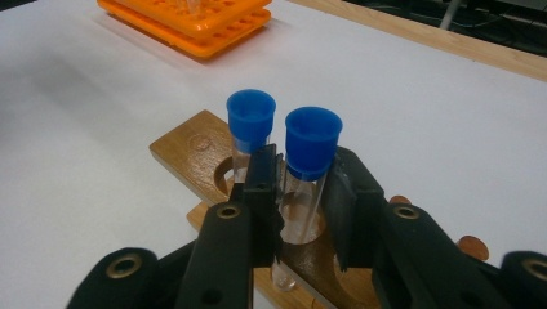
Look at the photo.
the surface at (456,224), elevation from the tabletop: 0 centimetres
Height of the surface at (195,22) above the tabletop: 5 centimetres
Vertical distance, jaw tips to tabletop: 9 centimetres
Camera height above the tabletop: 18 centimetres
